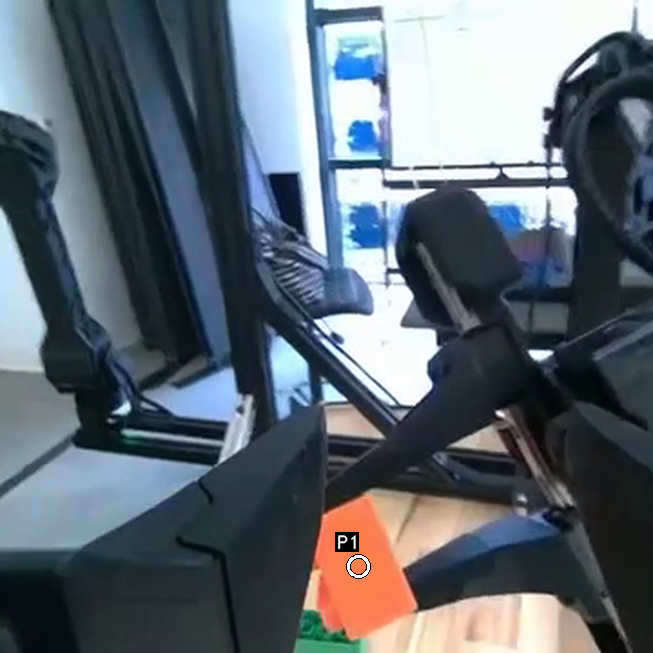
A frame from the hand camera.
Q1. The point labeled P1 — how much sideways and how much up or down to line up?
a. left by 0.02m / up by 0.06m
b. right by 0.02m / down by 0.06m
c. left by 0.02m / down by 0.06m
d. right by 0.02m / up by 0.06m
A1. c

